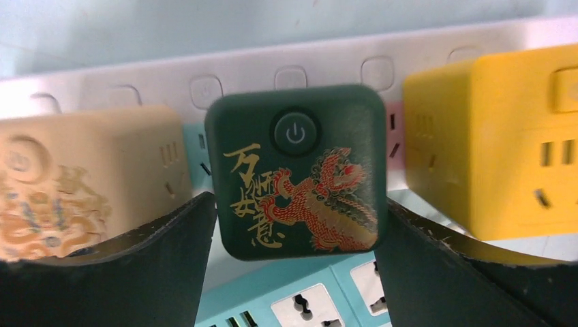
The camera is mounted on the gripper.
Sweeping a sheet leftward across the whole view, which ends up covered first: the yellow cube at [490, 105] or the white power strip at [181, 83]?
the yellow cube
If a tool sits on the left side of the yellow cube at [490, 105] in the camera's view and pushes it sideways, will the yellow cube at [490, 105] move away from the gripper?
yes
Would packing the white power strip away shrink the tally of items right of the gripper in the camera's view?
no
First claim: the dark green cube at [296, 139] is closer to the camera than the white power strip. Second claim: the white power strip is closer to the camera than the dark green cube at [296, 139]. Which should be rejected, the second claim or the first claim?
the second claim
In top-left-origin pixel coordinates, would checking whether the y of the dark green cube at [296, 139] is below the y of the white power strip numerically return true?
no
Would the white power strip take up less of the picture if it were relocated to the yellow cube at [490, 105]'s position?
no
